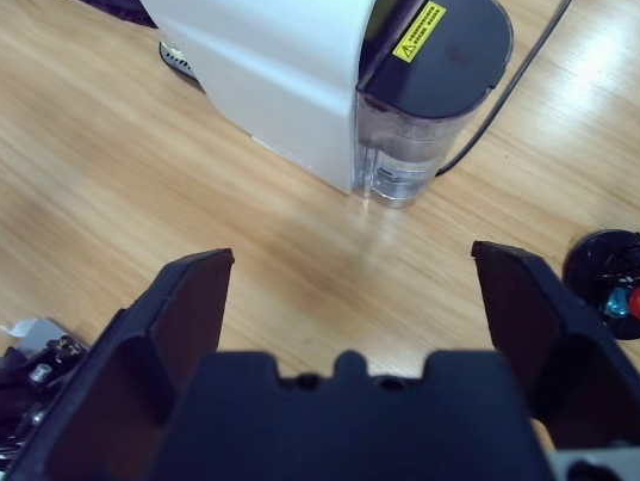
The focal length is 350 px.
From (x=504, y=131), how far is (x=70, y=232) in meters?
0.478

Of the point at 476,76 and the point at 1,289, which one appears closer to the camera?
the point at 476,76

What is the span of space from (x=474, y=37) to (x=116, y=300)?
386 millimetres

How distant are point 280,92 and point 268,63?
2.4cm

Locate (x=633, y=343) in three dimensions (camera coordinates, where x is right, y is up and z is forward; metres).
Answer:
(0.312, -0.101, 0.319)

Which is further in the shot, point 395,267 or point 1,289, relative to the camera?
point 1,289

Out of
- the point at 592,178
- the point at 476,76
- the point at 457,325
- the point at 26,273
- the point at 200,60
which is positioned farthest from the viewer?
the point at 26,273

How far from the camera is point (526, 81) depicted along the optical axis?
1.301ft

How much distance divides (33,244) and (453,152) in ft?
1.500

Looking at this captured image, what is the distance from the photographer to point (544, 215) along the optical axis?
0.358 m

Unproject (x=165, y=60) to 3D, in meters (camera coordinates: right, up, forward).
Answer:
(-0.171, 0.199, 0.425)

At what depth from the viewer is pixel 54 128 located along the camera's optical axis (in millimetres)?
428

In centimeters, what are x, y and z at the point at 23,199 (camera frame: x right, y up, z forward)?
(-32.0, 4.3, 40.9)

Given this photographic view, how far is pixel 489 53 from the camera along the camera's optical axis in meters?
0.217

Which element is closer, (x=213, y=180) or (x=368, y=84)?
(x=368, y=84)

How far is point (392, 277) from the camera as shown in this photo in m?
0.355

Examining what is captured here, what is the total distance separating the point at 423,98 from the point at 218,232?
24.9 centimetres

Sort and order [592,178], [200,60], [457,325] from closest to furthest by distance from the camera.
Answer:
[200,60], [457,325], [592,178]

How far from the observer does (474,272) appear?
349 millimetres

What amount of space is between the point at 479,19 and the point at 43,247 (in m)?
0.449

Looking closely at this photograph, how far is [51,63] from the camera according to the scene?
17.71 inches

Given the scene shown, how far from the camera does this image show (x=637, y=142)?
369 mm

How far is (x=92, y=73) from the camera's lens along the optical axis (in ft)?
1.450
